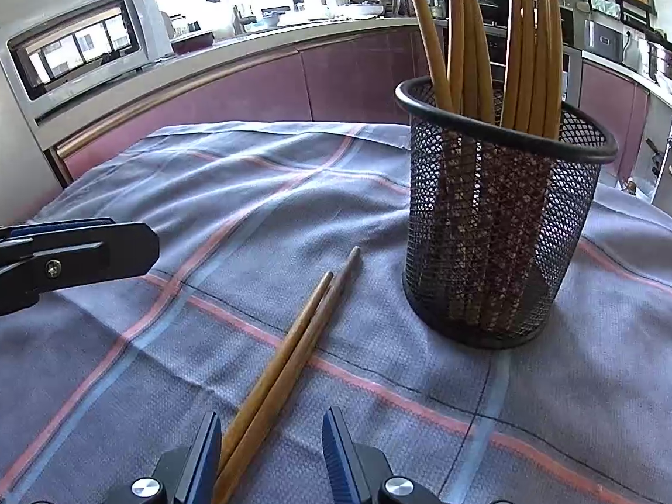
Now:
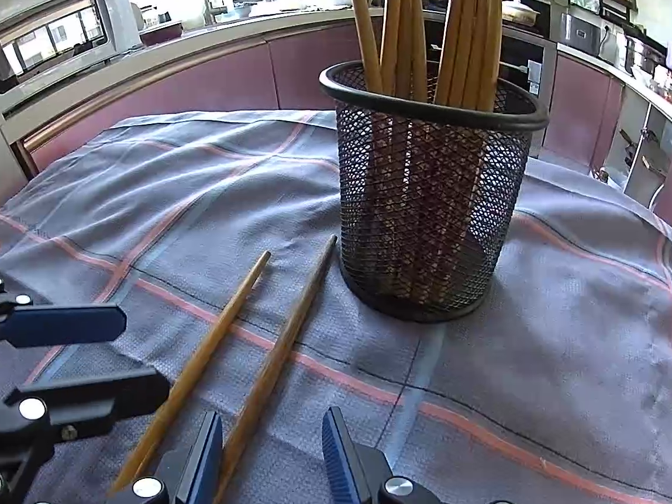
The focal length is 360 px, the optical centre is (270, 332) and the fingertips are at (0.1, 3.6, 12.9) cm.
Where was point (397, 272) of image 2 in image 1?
[467, 297]
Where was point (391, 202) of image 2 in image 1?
[462, 225]
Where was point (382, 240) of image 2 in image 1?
[453, 264]
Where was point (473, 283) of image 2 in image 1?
[537, 310]
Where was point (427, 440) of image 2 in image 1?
[497, 470]
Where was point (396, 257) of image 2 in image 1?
[466, 282]
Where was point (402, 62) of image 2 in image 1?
[469, 80]
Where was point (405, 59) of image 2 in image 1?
[471, 78]
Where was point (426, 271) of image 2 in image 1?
[495, 297]
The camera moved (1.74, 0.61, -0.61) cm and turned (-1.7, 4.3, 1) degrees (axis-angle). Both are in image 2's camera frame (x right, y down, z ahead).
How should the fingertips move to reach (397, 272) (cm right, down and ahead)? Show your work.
Match in image 1: (467, 297)
Lens distortion: too large to triangulate
Depth by eye ≈ 13.9 cm
Right of the camera ≈ 5.2 cm
Down from the camera ≈ -2.5 cm
From the fingertips = (right, down, depth) − fingertips = (5.2, -2.5, 13.9) − (0.1, 3.6, 12.9) = (5.1, -6.1, 1.0) cm
Is that point where the fingertips would close? no
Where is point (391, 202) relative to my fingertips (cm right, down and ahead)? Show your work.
Match in image 1: (462, 225)
Lens distortion: too large to triangulate
Depth by eye ≈ 11.7 cm
Right of the camera ≈ 4.3 cm
Down from the camera ≈ -4.7 cm
From the fingertips = (right, down, depth) − fingertips = (4.3, -4.7, 11.7) − (0.1, 3.6, 12.9) = (4.2, -8.3, -1.2) cm
Is that point where the fingertips would close? no
